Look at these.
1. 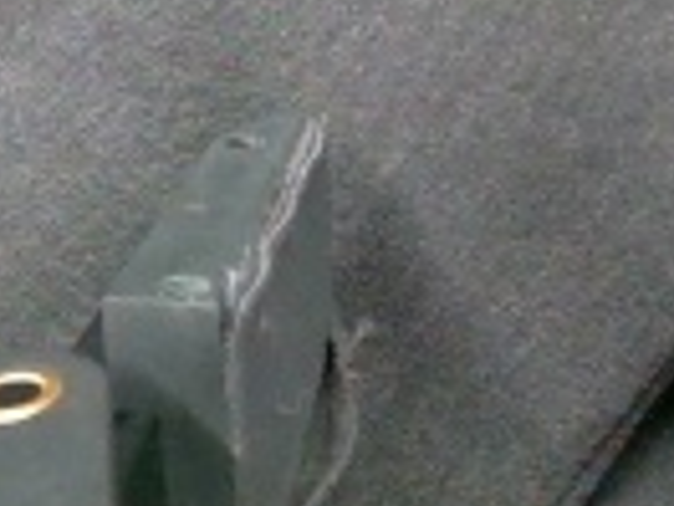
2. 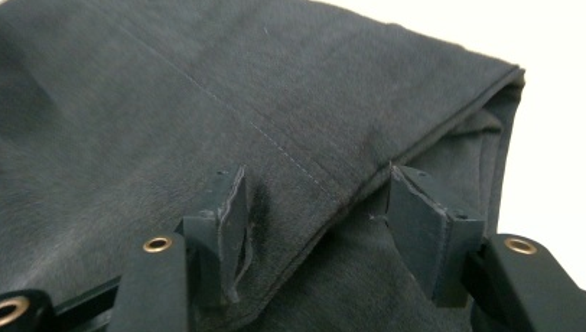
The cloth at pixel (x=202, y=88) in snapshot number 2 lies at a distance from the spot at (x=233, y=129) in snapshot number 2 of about 35 mm.
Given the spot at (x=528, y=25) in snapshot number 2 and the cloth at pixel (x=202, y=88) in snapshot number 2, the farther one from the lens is the spot at (x=528, y=25) in snapshot number 2.
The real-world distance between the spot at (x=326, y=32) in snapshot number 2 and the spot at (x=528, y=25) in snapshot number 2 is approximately 140 mm.
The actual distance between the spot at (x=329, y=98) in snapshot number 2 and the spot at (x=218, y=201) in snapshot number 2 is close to 100 mm.
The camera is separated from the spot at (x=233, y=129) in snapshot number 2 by 164 mm.
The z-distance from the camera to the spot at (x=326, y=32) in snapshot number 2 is 182 mm.
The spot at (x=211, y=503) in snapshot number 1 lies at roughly 76 mm from the camera.
